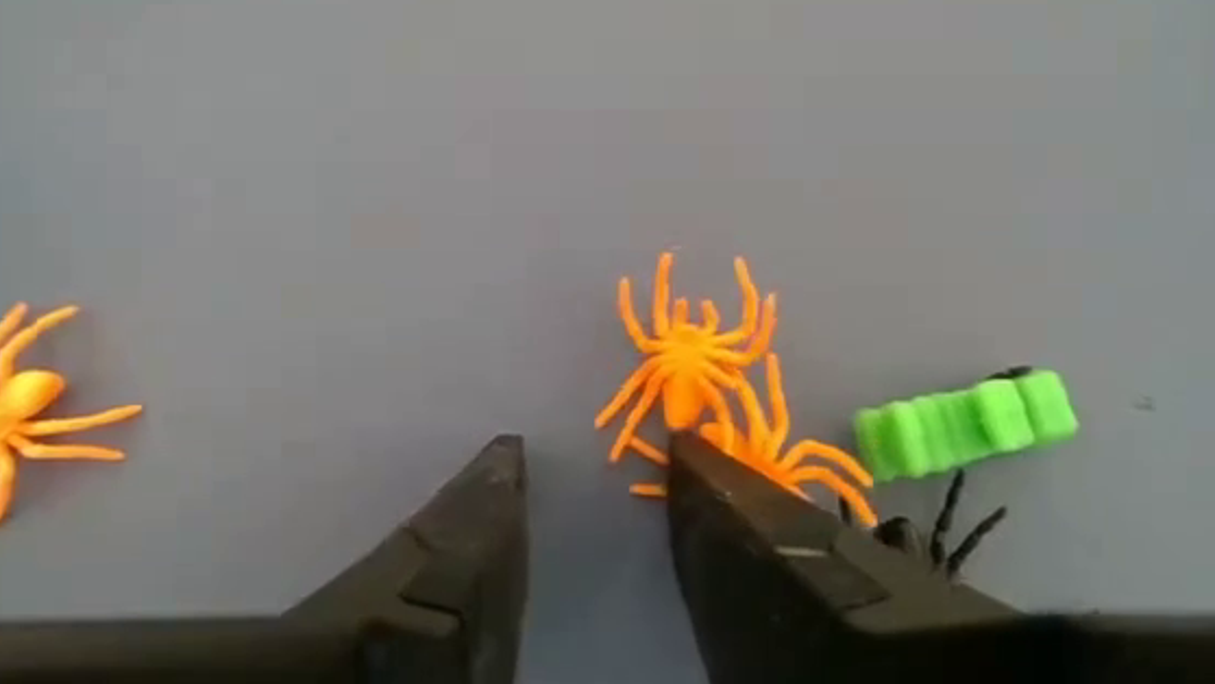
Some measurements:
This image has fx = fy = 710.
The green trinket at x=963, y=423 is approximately 1.1 centimeters in width.
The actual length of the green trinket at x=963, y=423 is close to 3.0 centimeters.
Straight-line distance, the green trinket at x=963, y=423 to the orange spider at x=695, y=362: 3.9 centimeters.
